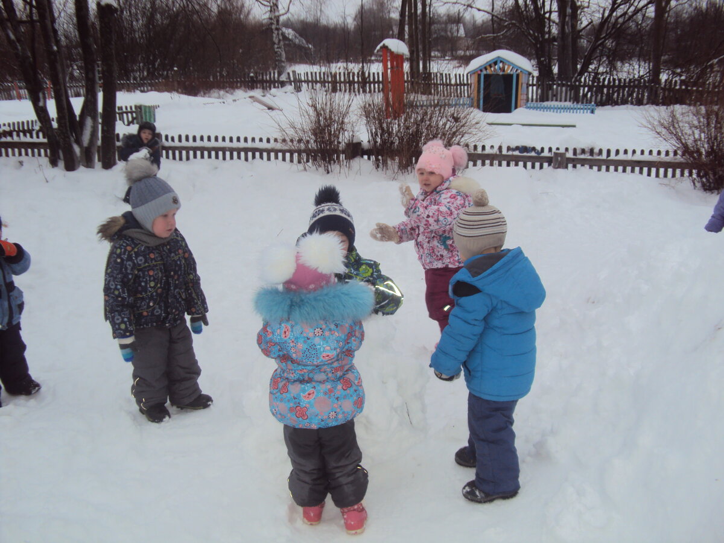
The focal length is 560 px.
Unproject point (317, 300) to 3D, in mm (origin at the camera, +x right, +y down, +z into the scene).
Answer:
(-186, 118, 2301)

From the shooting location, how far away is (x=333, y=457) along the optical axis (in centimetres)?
247

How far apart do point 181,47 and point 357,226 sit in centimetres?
2309

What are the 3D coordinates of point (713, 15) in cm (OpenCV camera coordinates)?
(1685, -1225, 2672)

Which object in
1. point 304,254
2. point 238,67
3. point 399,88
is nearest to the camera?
point 304,254

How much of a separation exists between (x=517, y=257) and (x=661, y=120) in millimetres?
8419

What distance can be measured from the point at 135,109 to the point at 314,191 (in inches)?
358

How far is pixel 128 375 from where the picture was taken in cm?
413

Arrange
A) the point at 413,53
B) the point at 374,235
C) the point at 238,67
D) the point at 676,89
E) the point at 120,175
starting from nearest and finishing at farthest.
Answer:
1. the point at 374,235
2. the point at 120,175
3. the point at 676,89
4. the point at 413,53
5. the point at 238,67

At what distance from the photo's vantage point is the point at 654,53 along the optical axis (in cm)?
2012

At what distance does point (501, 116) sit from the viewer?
54.1ft

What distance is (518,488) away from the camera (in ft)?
8.68

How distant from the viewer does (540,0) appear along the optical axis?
23.9m

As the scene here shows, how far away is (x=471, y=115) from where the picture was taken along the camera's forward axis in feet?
35.3

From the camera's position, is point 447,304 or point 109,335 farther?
point 109,335

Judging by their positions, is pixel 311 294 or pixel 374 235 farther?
pixel 374 235

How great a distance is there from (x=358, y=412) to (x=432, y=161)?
197cm

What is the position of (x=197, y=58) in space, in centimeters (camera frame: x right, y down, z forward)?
(-775, -1006, 2628)

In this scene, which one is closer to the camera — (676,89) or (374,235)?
(374,235)

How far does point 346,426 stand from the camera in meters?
2.49

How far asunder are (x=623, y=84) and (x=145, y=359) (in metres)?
20.4

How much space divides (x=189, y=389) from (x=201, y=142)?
7856 mm

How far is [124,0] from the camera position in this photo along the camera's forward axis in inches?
851
